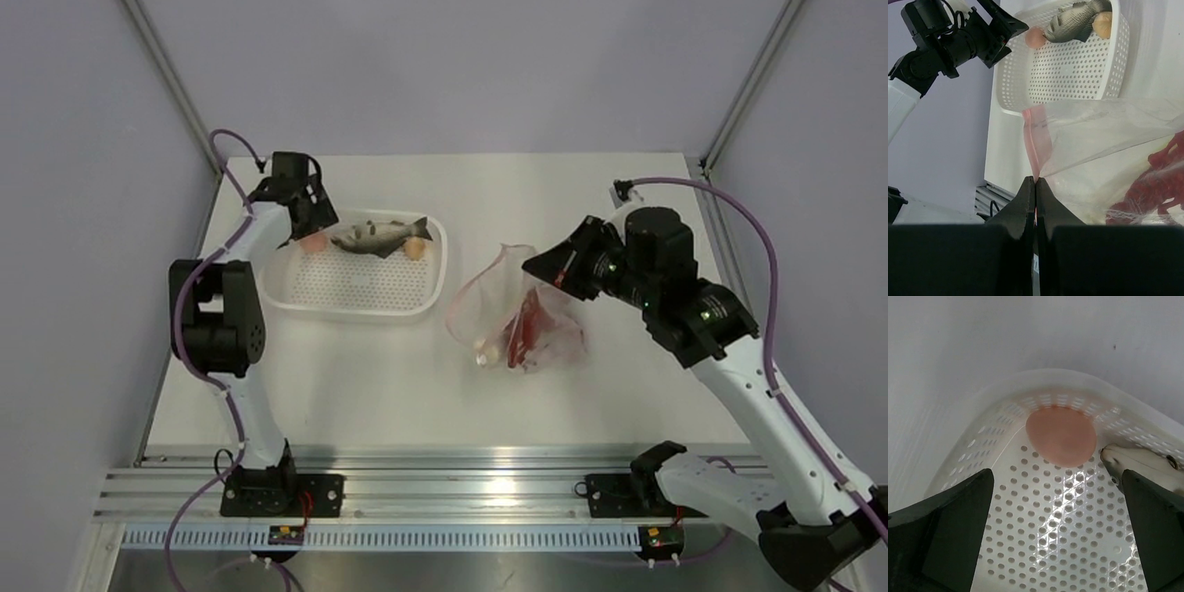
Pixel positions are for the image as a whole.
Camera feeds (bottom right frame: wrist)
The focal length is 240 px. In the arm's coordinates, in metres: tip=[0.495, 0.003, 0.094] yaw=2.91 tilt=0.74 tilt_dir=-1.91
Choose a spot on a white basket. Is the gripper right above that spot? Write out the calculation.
White basket: pixel (1068, 379)
Going straight down, the gripper lands at: (1054, 460)
Gap right in the image ≈ 0.010 m
Gap up in the image ≈ 0.067 m
Image right, in the arm's axes = (cos(yaw), sin(yaw)) = (cos(2.91), sin(2.91)) = (-0.973, 0.230)
Image up, in the arm's axes = (-sin(yaw), cos(yaw)) = (-0.230, -0.973)
Move = gap right · image right + gap up · image up = 0.010 · (-0.973, 0.230) + 0.067 · (-0.230, -0.973) = (-0.025, -0.063) m
New position = tip + move = (0.495, 0.003) + (-0.025, -0.063) = (0.470, -0.060) m
Distance to move = √((-0.025)² + (-0.063)²) = 0.068 m
Lined up (within 0.02 m)? 0.068 ≥ 0.02, so no
